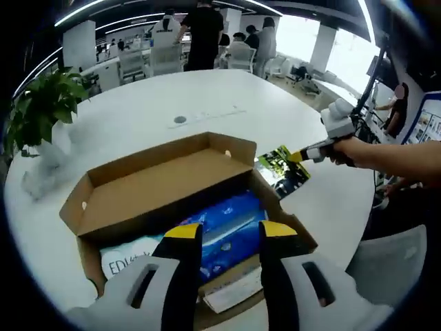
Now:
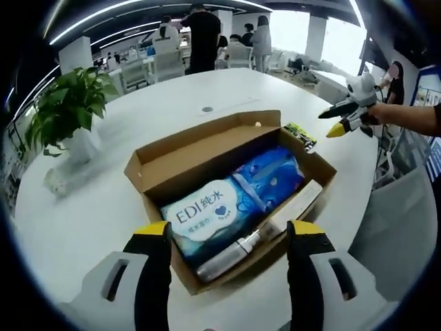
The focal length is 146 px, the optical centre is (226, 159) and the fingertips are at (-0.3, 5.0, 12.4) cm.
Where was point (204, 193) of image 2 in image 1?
[136, 249]
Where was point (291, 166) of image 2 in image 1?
[252, 231]
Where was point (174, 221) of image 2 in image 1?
[107, 270]
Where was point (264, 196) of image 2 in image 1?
[212, 262]
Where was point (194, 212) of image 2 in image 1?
[123, 267]
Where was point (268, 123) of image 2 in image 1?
[239, 157]
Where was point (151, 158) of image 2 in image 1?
[107, 180]
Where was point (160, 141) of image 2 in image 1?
[116, 162]
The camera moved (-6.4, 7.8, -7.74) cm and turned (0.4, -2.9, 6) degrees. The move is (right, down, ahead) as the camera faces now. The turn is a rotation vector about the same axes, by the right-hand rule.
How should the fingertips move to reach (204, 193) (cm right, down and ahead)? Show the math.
In image 1: (136, 249)
Lens distortion: too large to triangulate
Estimated depth: about 21.3 cm
Right of the camera = (x - centre x) * depth / focal length = (204 - 226) * 21.3 / 146 = -3.2 cm
Down from the camera = (y - centre y) * depth / focal length = (193 - 159) * 21.3 / 146 = 5.0 cm
From the fingertips = (right, down, depth) - fingertips = (-3.2, 5.0, 21.3) - (-0.3, 5.0, 12.4) = (-2.9, 0.0, 8.9) cm
Between the fingers? no
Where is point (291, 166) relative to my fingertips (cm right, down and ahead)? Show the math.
In image 1: (252, 231)
Lens distortion: small
Without the rotation = (252, 231) rotated by (-0.4, 2.9, -6) degrees = (267, 230)
Parallax in y = 230 - 166 = 64 px
Pixels from centre = 230 - 159 = 71 px
Depth = (focal length * move down - pixels from centre * move ahead) / parallax = (146 * 7.8 - 71 * (-7.74)) / 64 = (1138.8 - (-549.54)) / 64 = 1688.34 / 64 = 26.4 cm
Right of the camera: about 12.7 cm
Down from the camera: about 1.3 cm
From the fingertips = (right, down, depth) - fingertips = (12.7, 1.3, 26.4) - (-0.3, 5.0, 12.4) = (13.0, -3.7, 14.0) cm
Between the fingers? no
